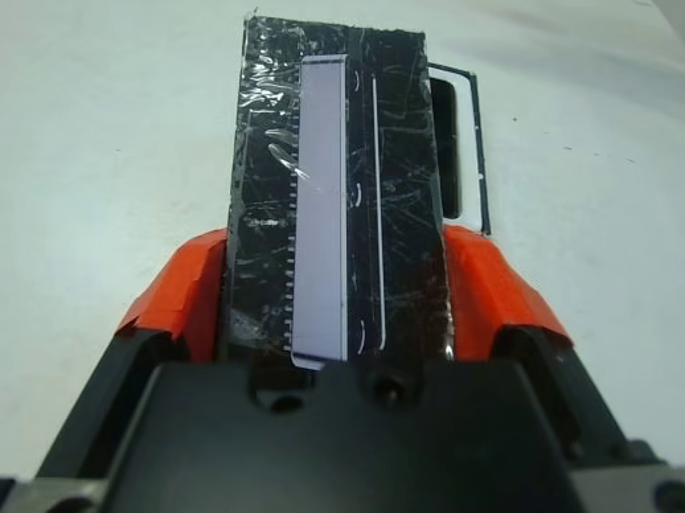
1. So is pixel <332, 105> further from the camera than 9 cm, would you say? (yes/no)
yes
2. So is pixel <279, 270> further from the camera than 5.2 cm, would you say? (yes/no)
yes
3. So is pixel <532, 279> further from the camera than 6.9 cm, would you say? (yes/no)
yes
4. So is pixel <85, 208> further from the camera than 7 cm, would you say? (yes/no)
yes
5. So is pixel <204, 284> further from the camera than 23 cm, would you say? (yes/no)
no
